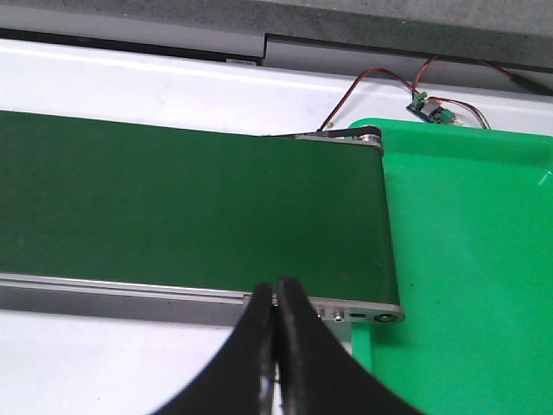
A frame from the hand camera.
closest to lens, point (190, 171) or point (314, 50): point (190, 171)
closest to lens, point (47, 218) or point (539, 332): point (47, 218)
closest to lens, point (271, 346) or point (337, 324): point (271, 346)
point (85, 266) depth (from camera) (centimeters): 29.1
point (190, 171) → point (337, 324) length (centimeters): 16.9
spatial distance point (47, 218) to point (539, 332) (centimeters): 40.1
